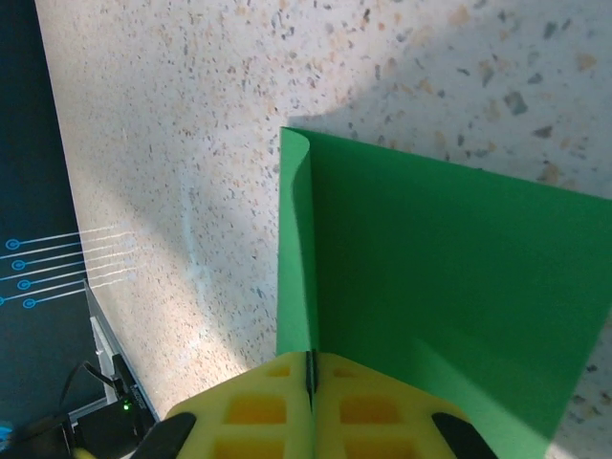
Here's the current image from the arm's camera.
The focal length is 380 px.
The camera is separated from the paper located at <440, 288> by 9.2 centimeters.
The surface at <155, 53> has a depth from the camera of 20.4 centimeters.
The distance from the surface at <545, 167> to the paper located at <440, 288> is 3.6 centimeters.
